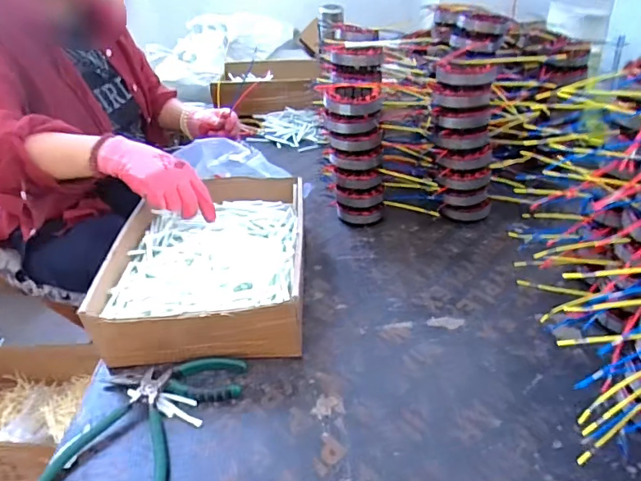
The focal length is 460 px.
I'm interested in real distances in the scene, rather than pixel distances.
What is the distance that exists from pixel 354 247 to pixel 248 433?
351 mm

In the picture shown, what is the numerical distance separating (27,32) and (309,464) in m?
0.783

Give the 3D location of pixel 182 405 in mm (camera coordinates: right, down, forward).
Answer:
(-148, 178, 507)

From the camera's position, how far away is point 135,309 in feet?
1.767

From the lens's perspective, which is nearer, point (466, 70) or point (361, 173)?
point (466, 70)

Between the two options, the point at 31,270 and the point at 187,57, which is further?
the point at 187,57

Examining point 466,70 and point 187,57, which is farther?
point 187,57

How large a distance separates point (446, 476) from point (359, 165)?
0.460m

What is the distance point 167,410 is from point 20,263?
2.179 feet

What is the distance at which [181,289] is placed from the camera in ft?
1.846

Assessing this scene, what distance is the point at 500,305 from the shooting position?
2.027 ft

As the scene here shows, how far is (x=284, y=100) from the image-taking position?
4.004 ft

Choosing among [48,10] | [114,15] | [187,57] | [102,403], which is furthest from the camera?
[187,57]

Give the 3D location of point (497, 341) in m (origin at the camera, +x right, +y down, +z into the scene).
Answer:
(0.219, 0.124, 0.564)

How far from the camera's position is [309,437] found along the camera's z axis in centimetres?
47.4

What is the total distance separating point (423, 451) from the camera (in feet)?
1.481

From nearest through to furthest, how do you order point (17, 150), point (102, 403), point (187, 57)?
point (102, 403) → point (17, 150) → point (187, 57)

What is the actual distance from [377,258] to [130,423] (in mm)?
399

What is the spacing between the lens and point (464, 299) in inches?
24.69

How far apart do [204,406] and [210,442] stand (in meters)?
0.044

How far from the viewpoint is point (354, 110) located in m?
0.684

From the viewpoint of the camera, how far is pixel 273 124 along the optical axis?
45.93 inches

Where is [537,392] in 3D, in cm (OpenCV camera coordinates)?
(23.7, 16.6, 49.7)
